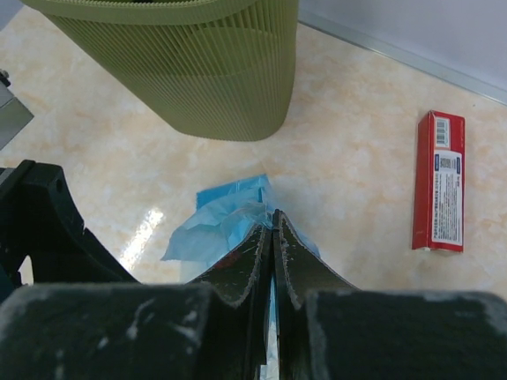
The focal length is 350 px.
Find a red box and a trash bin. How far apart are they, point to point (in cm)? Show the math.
Red box: pixel (439, 167), depth ≈ 43.9 cm
Trash bin: pixel (195, 32), depth ≈ 25.8 cm
Difference across the image ≈ 28.4 cm
Depth difference = 43.9 - 25.8 = 18.1 cm
Total distance = √(difference across the image² + depth difference²) = √(28.4² + 18.1²) = 33.7 cm
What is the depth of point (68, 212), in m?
0.181
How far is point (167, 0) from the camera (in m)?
0.493
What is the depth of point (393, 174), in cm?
49.0
